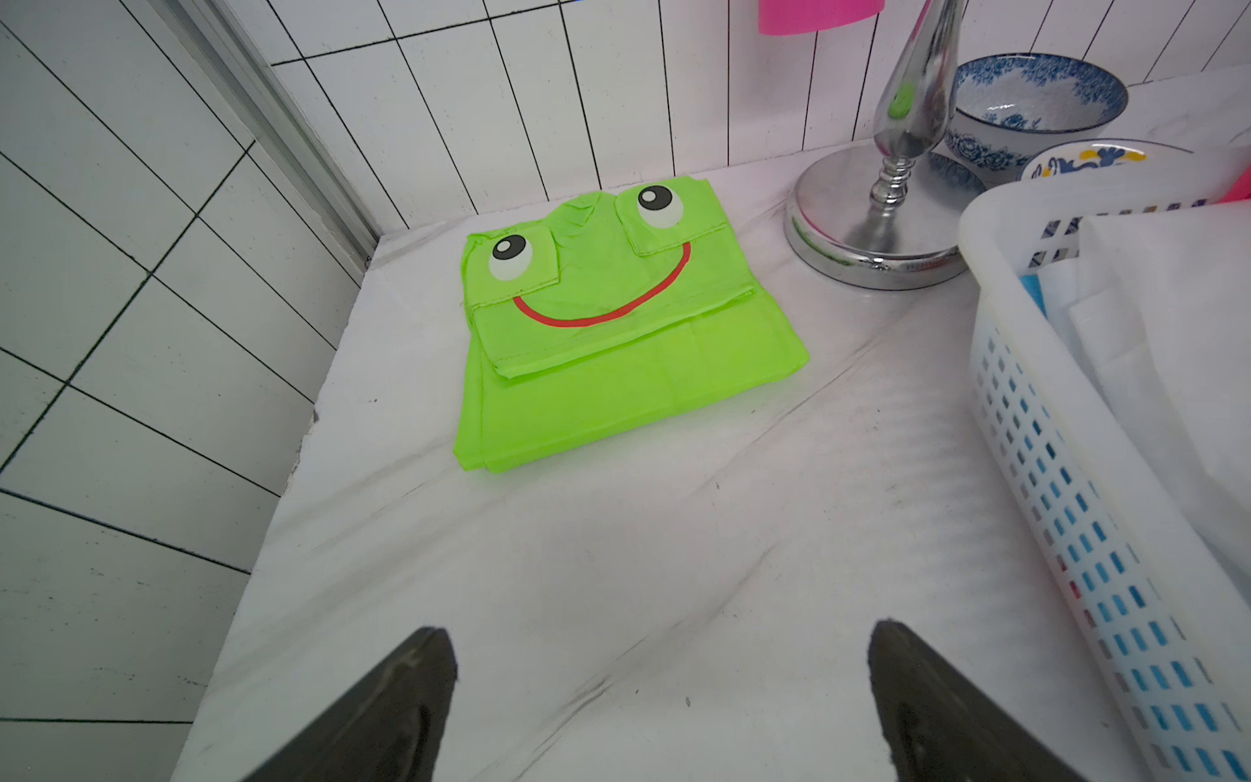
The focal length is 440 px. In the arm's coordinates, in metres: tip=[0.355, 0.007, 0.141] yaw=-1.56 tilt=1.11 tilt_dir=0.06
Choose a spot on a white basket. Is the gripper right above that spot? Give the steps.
White basket: pixel (1062, 481)
Going straight down, the gripper lands at: (673, 691)
Error right in the picture ≈ 0.162 m
Error up in the picture ≈ 0.060 m
Picture right, in the arm's axes = (cos(yaw), sin(yaw)) = (cos(-1.56), sin(-1.56)) = (0.011, -1.000)
Picture up, in the arm's axes = (-sin(yaw), cos(yaw)) = (1.000, 0.011)
Move = error right · picture right + error up · picture up = 0.162 · (0.011, -1.000) + 0.060 · (1.000, 0.011) = (0.062, -0.161) m
Goal = tip + move = (0.355, 0.007) + (0.062, -0.161) = (0.417, -0.154) m
Distance to move = √(0.062² + (-0.161)²) = 0.173 m
Lined up (within 0.02 m)? 0.173 ≥ 0.02, so no
